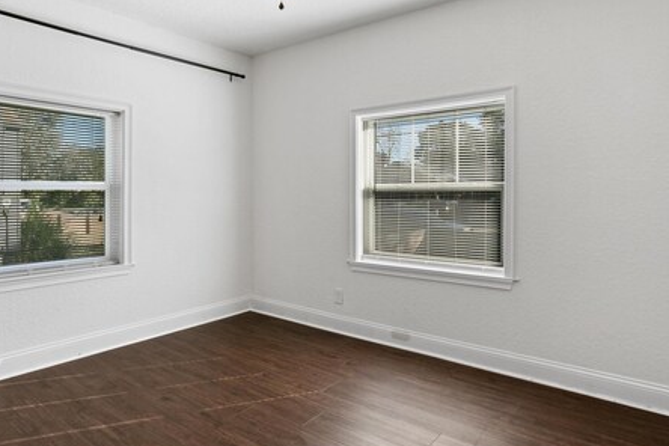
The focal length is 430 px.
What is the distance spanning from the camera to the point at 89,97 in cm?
333

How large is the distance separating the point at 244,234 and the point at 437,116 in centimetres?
238

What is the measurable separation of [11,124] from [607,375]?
14.1ft

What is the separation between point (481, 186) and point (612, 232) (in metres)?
0.90

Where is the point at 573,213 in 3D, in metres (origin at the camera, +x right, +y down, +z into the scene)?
(1.52, -0.07, 2.70)

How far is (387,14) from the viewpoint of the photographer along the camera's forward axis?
11.1ft

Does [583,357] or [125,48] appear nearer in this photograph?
[583,357]

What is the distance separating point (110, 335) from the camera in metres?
3.60

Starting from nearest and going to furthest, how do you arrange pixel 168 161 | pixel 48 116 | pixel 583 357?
pixel 583 357 < pixel 48 116 < pixel 168 161

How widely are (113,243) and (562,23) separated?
3.80 metres

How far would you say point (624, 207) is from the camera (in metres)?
2.52

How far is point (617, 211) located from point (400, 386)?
1726 mm

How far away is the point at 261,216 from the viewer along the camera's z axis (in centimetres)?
458

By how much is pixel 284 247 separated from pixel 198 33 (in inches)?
86.3

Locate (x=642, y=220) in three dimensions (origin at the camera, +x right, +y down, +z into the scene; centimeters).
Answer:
(179, -2, 247)

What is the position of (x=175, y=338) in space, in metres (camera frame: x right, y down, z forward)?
(-1.37, 0.98, 3.84)

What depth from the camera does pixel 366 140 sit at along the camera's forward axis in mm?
3822

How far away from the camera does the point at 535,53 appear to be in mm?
2756

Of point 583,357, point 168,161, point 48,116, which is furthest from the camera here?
point 168,161

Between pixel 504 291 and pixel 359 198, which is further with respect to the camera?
pixel 359 198

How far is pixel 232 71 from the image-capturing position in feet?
14.3

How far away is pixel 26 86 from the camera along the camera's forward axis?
299cm

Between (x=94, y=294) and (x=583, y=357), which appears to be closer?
(x=583, y=357)
